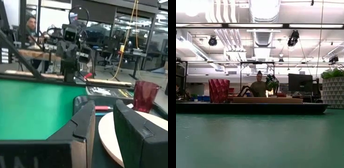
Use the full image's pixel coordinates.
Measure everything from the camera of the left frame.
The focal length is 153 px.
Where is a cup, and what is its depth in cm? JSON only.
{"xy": [145, 95], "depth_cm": 53.5}
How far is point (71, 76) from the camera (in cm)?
75.7
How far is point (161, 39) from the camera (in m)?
5.112
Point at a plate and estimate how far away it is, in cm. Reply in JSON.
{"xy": [109, 134], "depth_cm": 37.7}
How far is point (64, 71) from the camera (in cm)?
75.0
